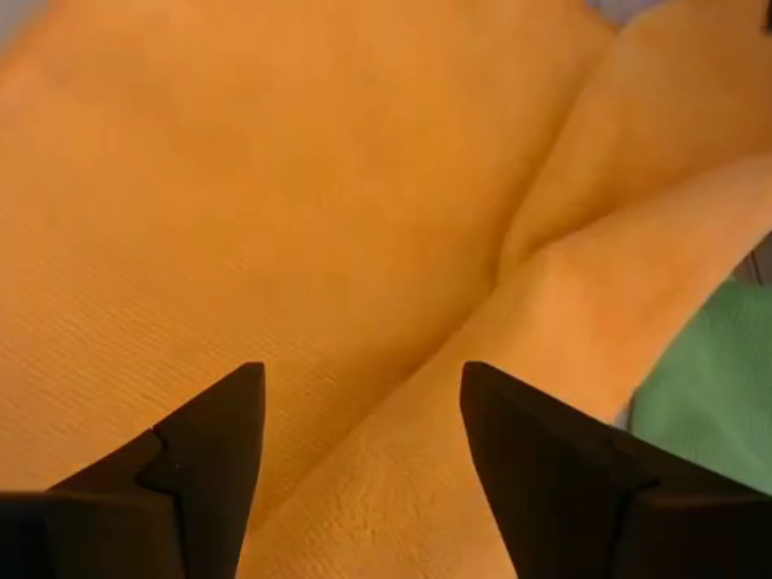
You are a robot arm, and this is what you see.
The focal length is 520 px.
Which gripper-frame move puts the fingers right at the green towel located at (x=739, y=394)? right 14.5 cm, then down 4.9 cm, then forward 7.3 cm
Looking down the gripper's axis, how far ahead of the tips is the orange towel located at (x=364, y=192)? 8.5 cm
Check whether the end effector's approach axis comes within 1 cm of the orange towel located at (x=364, y=192). no
